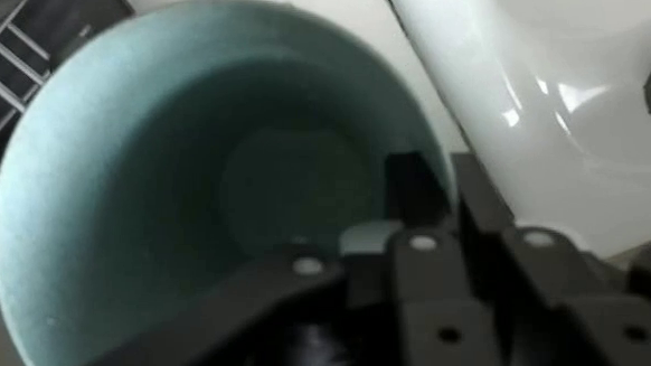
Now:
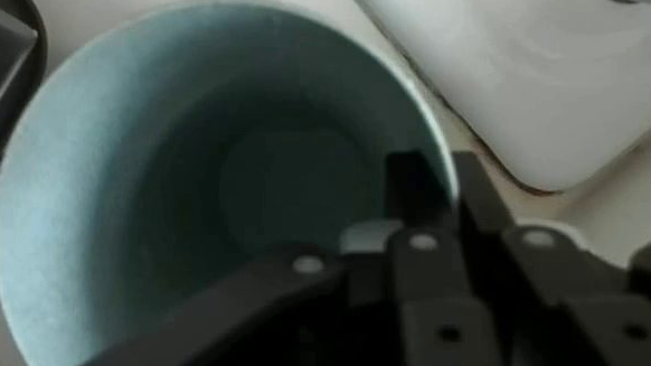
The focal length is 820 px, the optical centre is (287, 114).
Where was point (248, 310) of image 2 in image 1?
on the gripper
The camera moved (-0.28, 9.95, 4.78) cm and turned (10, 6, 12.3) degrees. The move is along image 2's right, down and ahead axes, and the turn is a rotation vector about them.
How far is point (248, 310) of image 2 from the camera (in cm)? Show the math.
Match in image 1: it moves with the camera, so can't triangulate
Depth by eye ~ 10.9 cm
